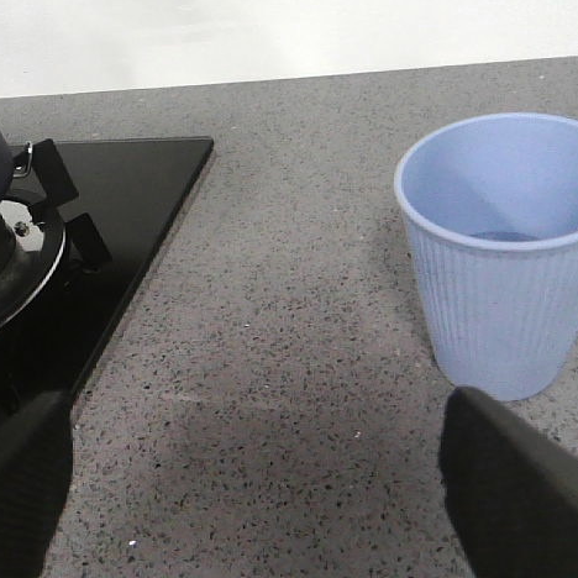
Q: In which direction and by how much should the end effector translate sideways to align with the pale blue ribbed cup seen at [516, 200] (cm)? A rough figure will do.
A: For the pale blue ribbed cup seen at [516, 200]: 11 centimetres to the right.
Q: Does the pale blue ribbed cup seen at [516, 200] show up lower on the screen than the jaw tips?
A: No.
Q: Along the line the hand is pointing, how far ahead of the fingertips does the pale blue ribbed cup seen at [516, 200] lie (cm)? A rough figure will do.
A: 16 centimetres in the pointing direction.
